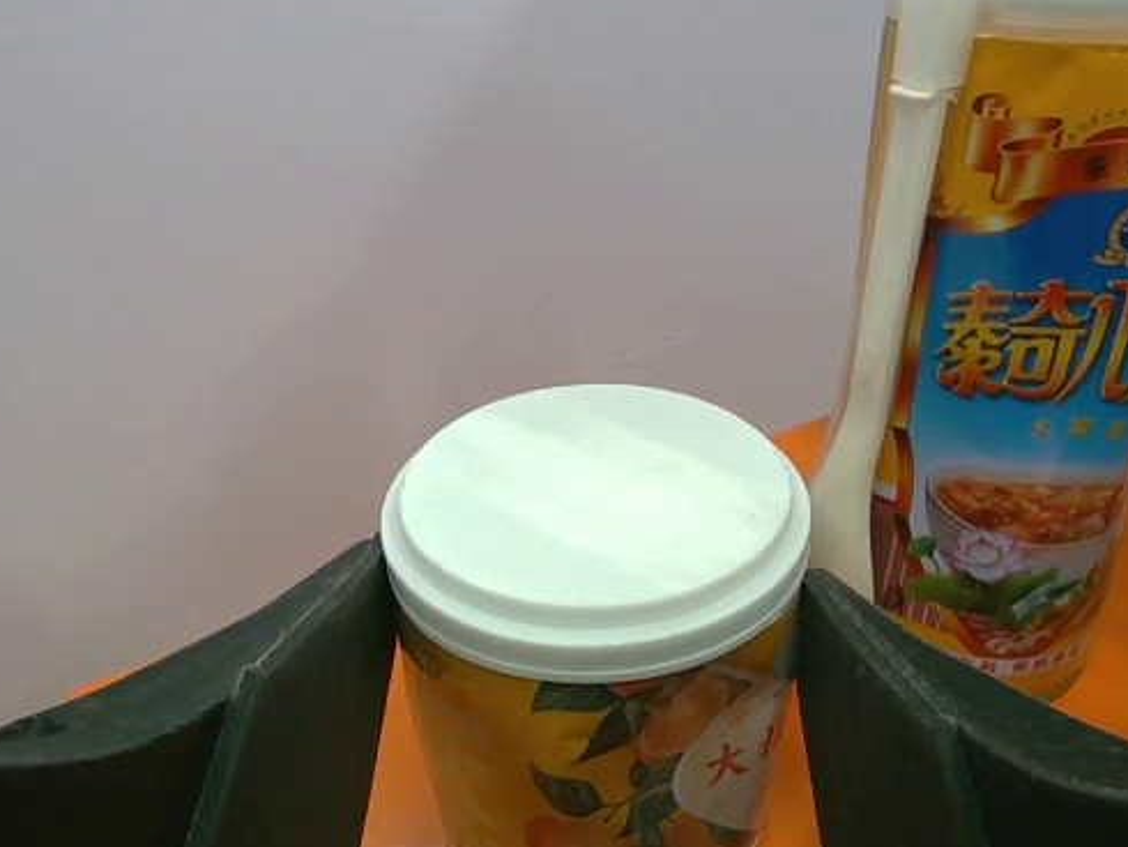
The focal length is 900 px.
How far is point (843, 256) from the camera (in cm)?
66.7
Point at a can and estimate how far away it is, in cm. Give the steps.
Position in the image: (597, 544)
Edge pixels: (406, 660), (790, 660)
Apparent size = 790 − 406 = 384 px
Actual size ≈ 5.7 cm
Distance from the camera = focal length × actual size / apparent size = 900 × 5.7 / 384 = 13.4 cm
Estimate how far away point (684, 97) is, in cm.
53.1
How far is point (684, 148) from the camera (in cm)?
54.8
